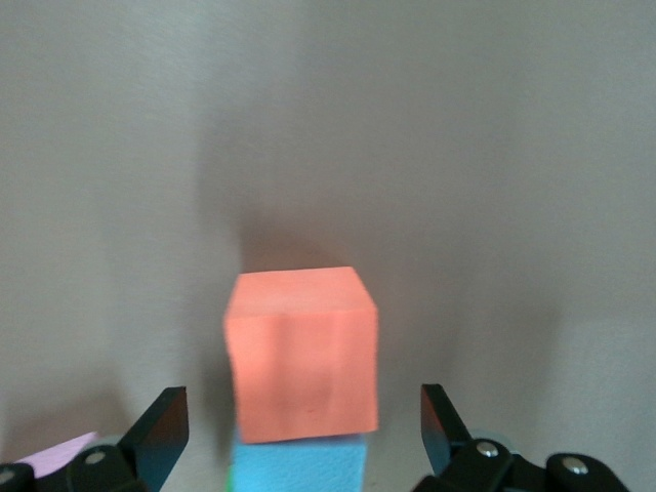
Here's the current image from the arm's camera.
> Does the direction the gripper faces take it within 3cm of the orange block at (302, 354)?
yep
